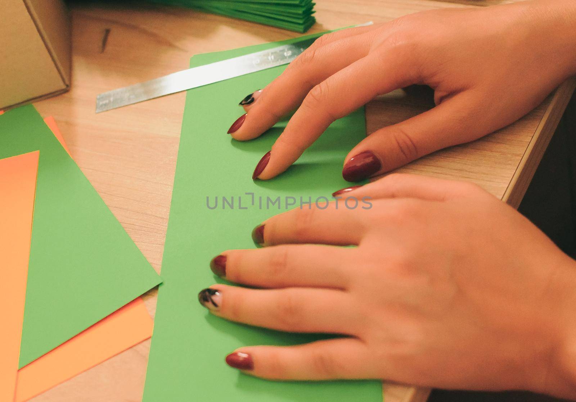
I wonder if the point at (35, 212) is further away from the camera than the metal ruler at (202, 74). (Y/N)
N
Does the point at (197, 105) fall at a range of less than 0.61 m from the camera? (Y/N)
Y
Measure the straight-line distance from the point at (197, 105) to the point at (90, 113).
The actual distance between the point at (197, 105) and the point at (90, 113) is close to 0.056 m.
What is the distance between the camera and the point at (90, 113)?
The point at (90, 113) has a depth from the camera of 0.289 m.
I'd like the distance from the camera to the point at (364, 65).
The distance between the lens and the point at (364, 65) is 0.241 m.
